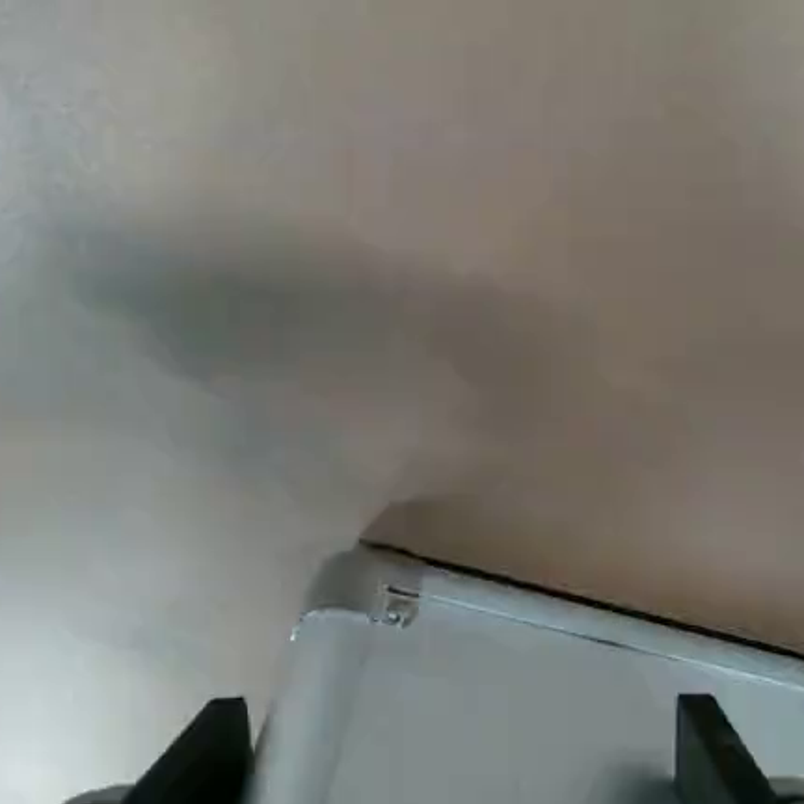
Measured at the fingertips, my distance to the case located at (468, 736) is 1.6 centimetres.
